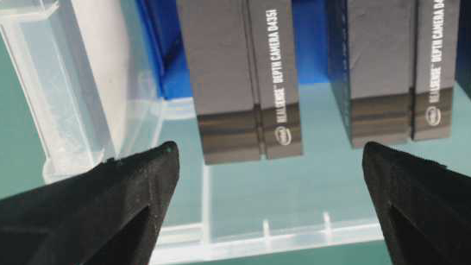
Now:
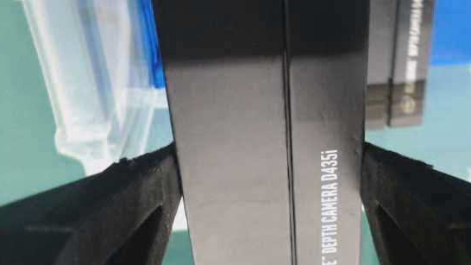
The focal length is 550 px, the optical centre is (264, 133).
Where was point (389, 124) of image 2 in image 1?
[413, 138]
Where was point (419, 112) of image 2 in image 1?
[448, 123]
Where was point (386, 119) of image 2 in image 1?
[410, 133]
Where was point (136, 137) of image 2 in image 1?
hidden
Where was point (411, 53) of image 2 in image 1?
[436, 60]
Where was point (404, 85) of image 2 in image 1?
[429, 94]
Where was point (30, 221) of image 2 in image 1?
on the gripper
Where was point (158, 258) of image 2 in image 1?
on the gripper
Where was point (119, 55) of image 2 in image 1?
[114, 73]
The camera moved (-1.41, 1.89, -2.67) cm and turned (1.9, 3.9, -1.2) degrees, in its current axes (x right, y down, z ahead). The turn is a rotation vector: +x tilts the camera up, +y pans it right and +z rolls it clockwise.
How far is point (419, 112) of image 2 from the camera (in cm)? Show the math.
Match in image 1: (448, 123)
Lens distortion: small
Without the rotation = (448, 123) rotated by (-1.9, -3.9, 1.2) degrees = (407, 145)
Parallax in y = 145 - 112 = 33 px
Pixels from centre = 145 - 133 = 12 px
Depth = (focal length * move down - pixels from centre * move ahead) / parallax = (550 * 1.89 - 12 * (-2.67)) / 33 = (1039.5 - (-32.04)) / 33 = 1071.54 / 33 = 32.5 cm
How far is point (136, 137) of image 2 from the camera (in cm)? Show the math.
Match in image 1: hidden, so can't triangulate
Depth ~ 32.0 cm
